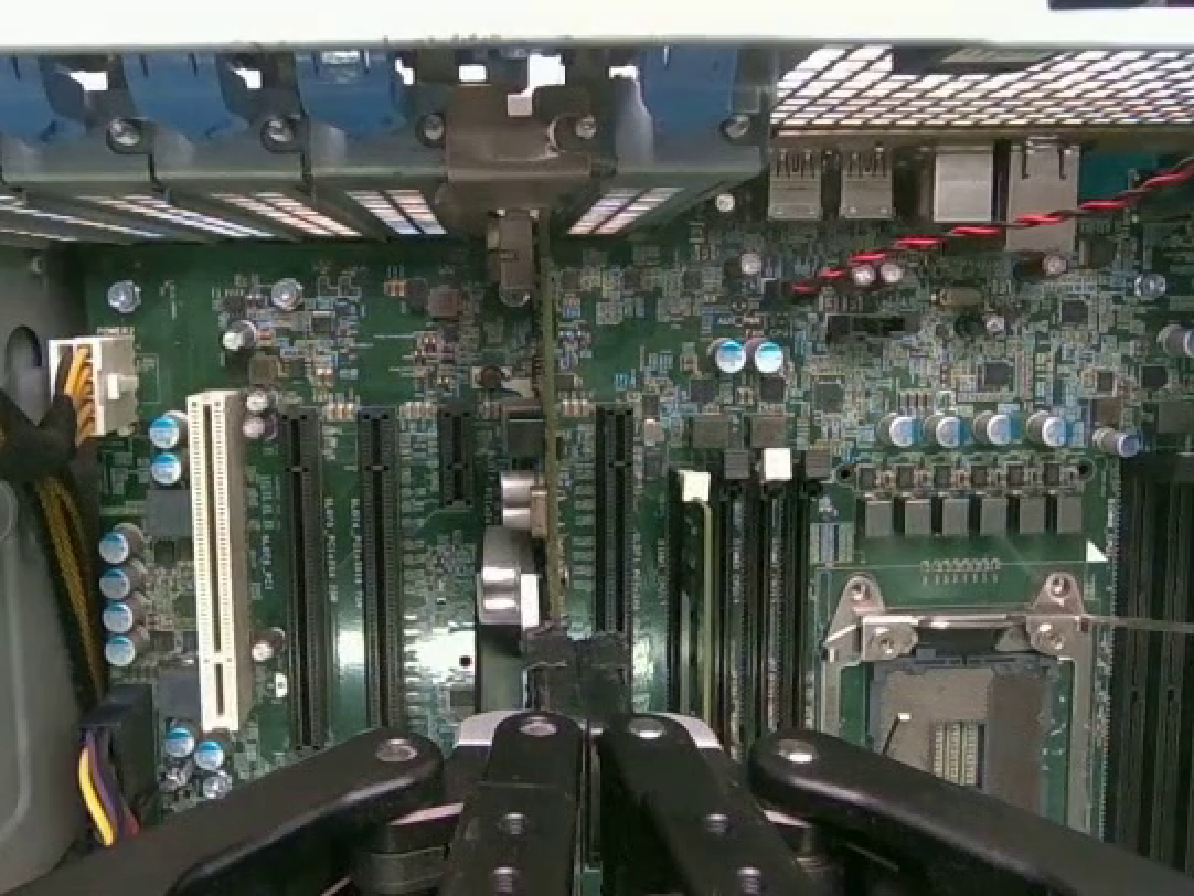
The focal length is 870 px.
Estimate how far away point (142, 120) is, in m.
0.114
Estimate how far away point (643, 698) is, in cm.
23.5
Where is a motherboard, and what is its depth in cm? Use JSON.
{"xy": [674, 477], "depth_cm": 23.0}
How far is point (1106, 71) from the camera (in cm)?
14.9
